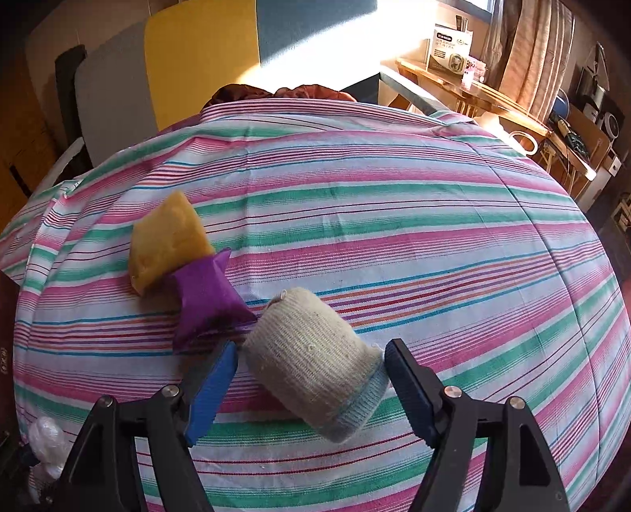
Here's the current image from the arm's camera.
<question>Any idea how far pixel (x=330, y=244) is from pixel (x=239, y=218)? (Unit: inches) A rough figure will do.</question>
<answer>3 inches</answer>
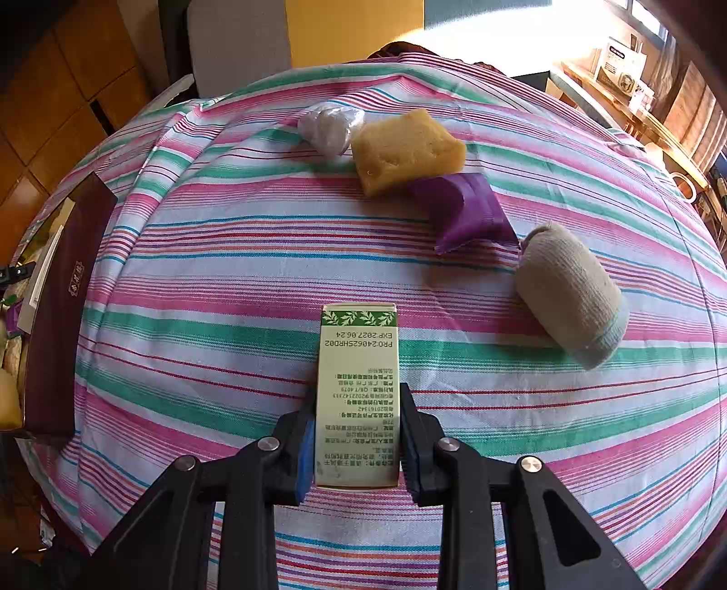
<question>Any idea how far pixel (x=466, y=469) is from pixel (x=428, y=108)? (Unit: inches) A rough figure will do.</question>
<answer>12 inches</answer>
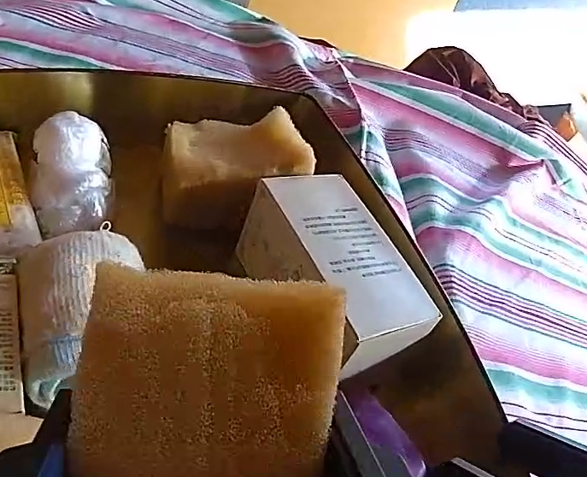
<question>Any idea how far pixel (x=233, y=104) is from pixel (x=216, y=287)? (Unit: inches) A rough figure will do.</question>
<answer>9 inches</answer>
